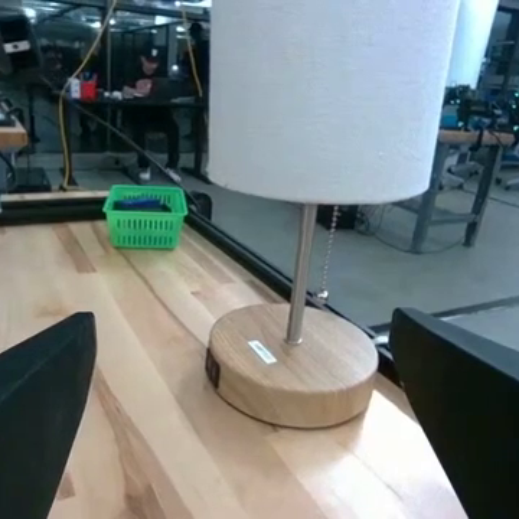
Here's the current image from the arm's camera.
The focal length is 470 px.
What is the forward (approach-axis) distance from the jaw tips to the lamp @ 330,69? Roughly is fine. ~18 centimeters
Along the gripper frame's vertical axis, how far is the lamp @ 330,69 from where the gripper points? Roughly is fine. 6 centimeters up
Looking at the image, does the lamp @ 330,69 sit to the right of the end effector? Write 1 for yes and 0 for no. 1
